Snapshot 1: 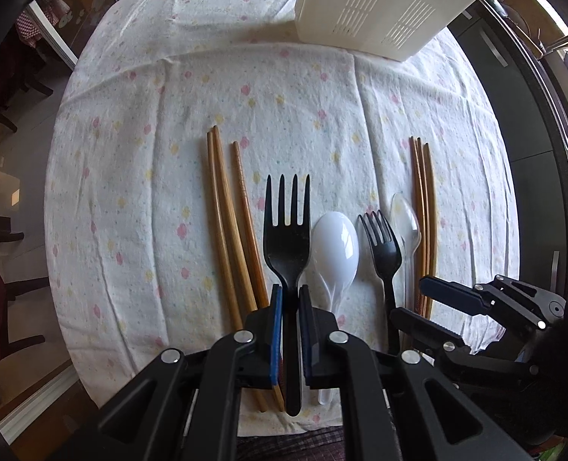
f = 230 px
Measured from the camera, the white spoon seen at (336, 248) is 17.1 centimeters away.
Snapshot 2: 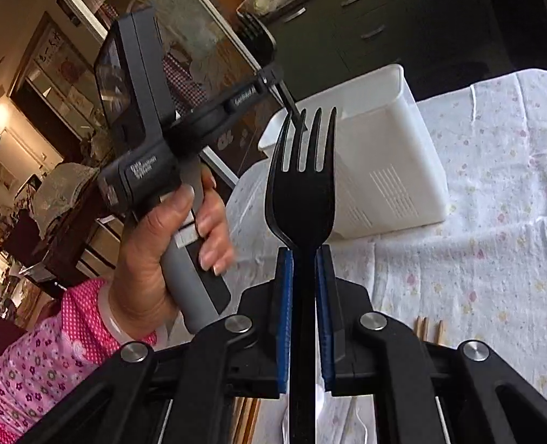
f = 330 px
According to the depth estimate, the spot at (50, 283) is 199.5 centimeters from the camera.
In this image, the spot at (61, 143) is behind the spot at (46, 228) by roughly 202.5 centimeters.
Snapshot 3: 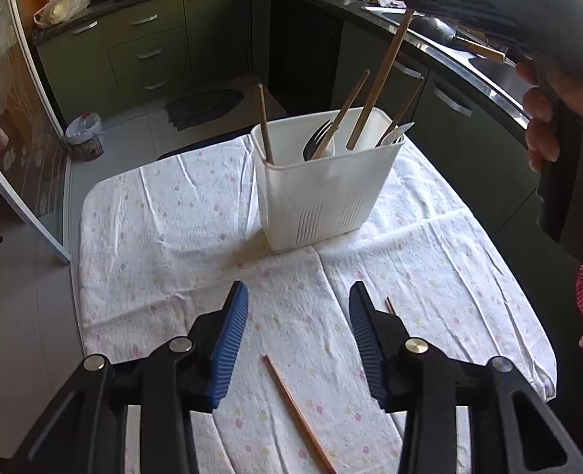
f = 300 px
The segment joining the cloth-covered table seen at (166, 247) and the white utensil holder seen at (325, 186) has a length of 22.7 centimeters.
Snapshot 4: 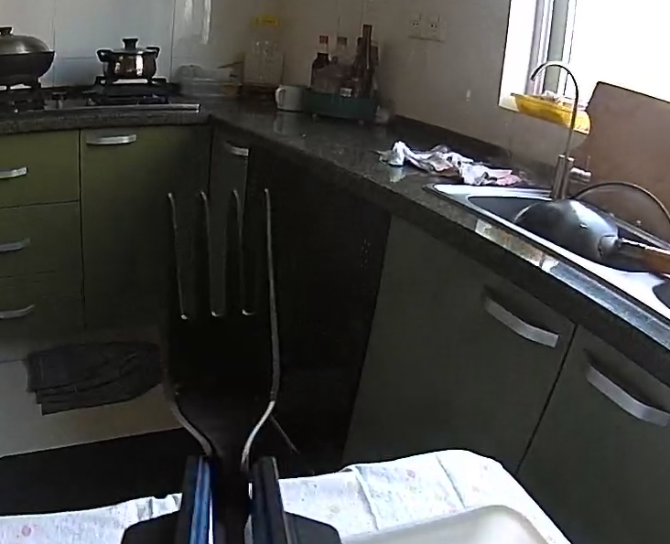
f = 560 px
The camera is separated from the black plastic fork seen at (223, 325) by 12.1 centimeters.
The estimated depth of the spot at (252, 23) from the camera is 215.6 centimeters.
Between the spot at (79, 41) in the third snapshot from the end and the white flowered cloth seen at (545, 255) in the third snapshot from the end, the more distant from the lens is the spot at (79, 41) in the third snapshot from the end.
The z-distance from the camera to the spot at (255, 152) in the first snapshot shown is 16.7 centimeters.
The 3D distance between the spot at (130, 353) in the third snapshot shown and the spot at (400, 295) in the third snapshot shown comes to 33.8 centimeters.
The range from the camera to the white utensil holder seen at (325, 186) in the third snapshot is 28.0 centimeters.
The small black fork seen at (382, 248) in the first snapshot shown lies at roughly 16.9 centimeters from the camera.
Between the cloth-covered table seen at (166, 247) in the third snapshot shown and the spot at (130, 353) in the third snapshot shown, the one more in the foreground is the spot at (130, 353) in the third snapshot shown.
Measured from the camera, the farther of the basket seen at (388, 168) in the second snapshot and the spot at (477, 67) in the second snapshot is the spot at (477, 67) in the second snapshot.
